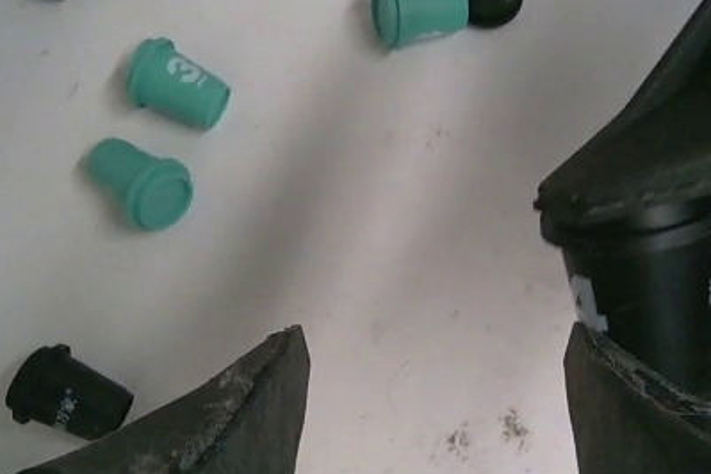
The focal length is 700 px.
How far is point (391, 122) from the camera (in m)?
0.354
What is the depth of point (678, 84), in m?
0.141
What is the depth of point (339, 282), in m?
0.332
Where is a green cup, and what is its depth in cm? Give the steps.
Location: (170, 84)
Edges: (128, 63), (227, 101)
Size in pixels = sqrt((227 - 128)^2 + (101 - 63)^2) = 106 px
Actual size: about 4.7 cm
Distance = focal length * actual size / size in pixels = 700 * 4.7 / 106 = 31.0 cm
